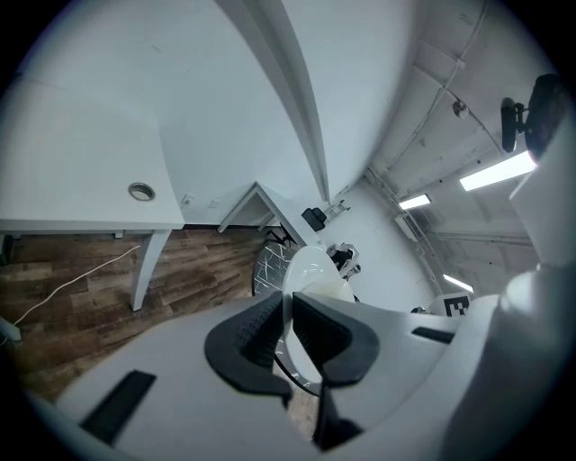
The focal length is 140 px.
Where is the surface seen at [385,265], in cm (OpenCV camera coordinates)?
(331.6, 134.1, 392.9)

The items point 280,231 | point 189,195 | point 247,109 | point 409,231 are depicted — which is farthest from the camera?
point 409,231

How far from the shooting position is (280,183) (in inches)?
64.13

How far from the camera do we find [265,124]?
0.81m

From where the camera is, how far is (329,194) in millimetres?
3244

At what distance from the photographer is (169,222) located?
0.25 metres

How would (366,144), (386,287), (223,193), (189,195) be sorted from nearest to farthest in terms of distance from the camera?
(189,195) < (223,193) < (366,144) < (386,287)

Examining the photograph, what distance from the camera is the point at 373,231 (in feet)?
13.77

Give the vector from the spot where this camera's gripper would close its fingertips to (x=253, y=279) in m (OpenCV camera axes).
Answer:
(-0.120, 0.122, 0.307)

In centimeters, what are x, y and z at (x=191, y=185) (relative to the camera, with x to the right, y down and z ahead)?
(-67.9, -28.7, 81.7)

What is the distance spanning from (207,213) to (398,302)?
5.89 metres

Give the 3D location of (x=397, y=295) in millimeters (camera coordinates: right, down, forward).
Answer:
(3785, 2429, 3632)

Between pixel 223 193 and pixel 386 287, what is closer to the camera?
pixel 223 193

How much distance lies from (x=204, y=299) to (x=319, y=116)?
1.57 meters

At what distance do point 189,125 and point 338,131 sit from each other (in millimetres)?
1281

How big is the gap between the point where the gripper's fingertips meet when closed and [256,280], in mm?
353

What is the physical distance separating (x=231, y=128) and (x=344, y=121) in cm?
103.1

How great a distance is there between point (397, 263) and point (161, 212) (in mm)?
5530

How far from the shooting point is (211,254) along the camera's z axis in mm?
1154

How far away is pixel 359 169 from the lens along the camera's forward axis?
316.1 cm

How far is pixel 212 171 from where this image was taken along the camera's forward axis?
86.2cm

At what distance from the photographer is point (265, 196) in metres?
1.28

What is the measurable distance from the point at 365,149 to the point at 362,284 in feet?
13.41

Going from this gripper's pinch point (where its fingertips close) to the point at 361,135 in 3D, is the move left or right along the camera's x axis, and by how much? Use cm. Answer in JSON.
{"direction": "right", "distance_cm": 101.3}

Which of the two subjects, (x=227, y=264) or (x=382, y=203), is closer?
(x=227, y=264)

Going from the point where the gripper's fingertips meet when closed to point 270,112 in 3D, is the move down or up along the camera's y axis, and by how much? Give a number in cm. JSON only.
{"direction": "up", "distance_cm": 80.8}

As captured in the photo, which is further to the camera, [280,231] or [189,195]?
[280,231]
